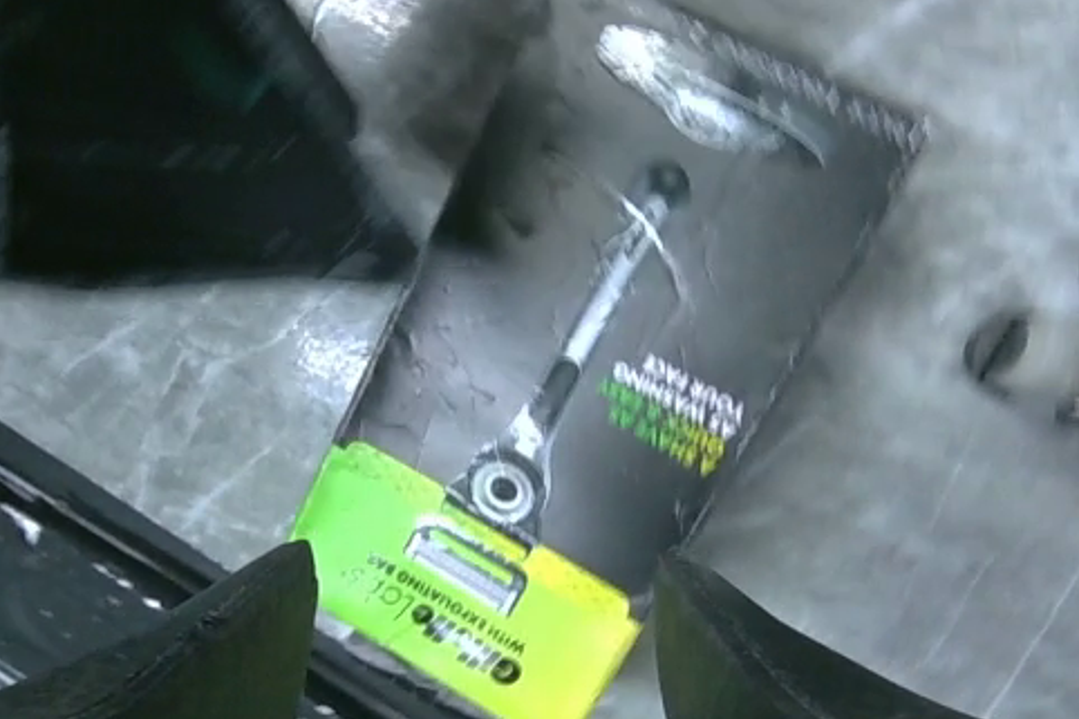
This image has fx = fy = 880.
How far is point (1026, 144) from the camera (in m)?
0.239
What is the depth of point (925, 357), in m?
0.253
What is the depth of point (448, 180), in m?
0.279
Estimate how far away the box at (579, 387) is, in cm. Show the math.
True size ≈ 18.1 cm
Endpoints: (439, 681), (747, 39)
Size in pixels = sqrt((747 - 439)^2 + (681 - 39)^2) = 712 px
Depth = focal length * true size / size in pixels = 880 * 18.1 / 712 = 22.4 cm
